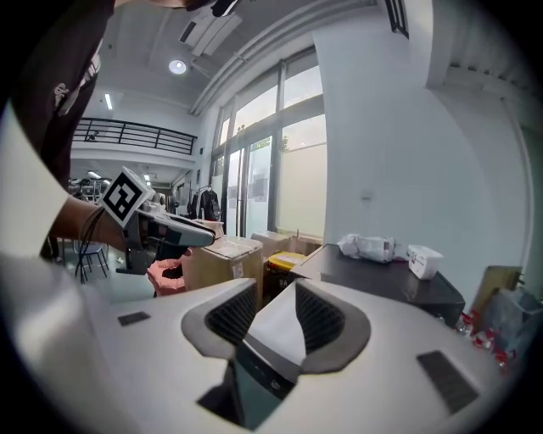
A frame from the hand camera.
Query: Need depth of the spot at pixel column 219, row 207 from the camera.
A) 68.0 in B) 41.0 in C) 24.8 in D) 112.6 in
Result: D
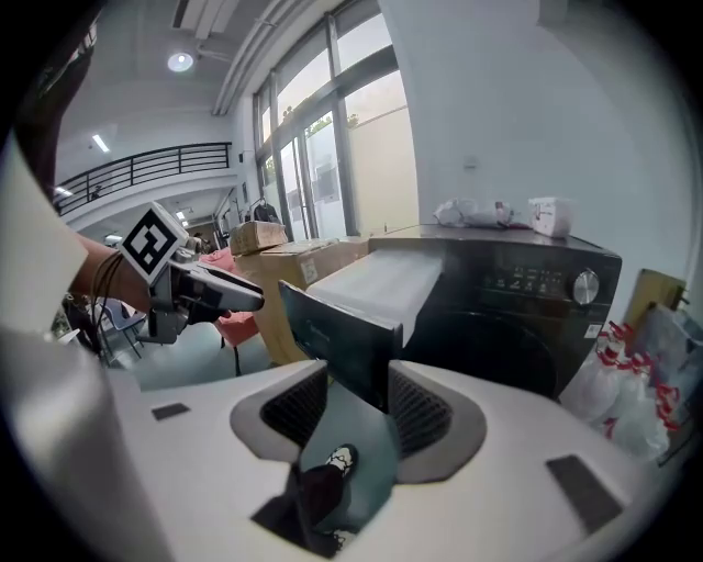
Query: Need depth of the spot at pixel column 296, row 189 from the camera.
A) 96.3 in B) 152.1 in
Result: A
